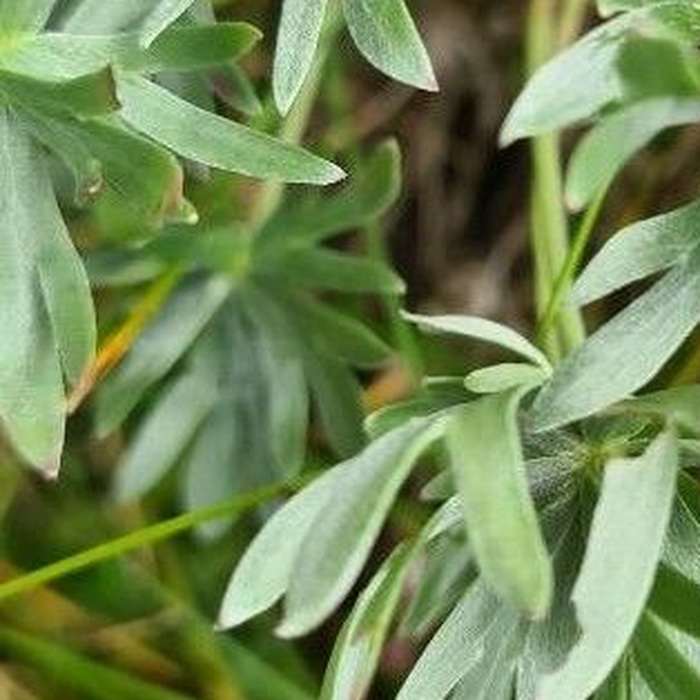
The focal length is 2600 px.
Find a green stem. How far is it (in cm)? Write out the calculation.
Location: (571, 264)
Opposite edges: (538, 337), (603, 190)
Size in pixels = sqrt((603 - 538)**2 + (337 - 190)**2) = 161 px
Physical size ~ 1.4 cm
Depth = focal length * physical size / size in pixels = 2600 * 1.4 / 161 = 22.6 cm
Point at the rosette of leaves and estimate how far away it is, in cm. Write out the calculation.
Location: (248, 342)
Opposite edges: (123, 498), (395, 150)
Size in pixels = sqrt((395 - 123)**2 + (498 - 150)**2) = 442 px
Physical size ~ 4.4 cm
Depth = focal length * physical size / size in pixels = 2600 * 4.4 / 442 = 25.9 cm
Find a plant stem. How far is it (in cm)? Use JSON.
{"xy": [547, 146], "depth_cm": 26.1}
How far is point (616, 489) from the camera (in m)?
0.185
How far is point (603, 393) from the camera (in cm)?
19.2
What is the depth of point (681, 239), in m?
0.194
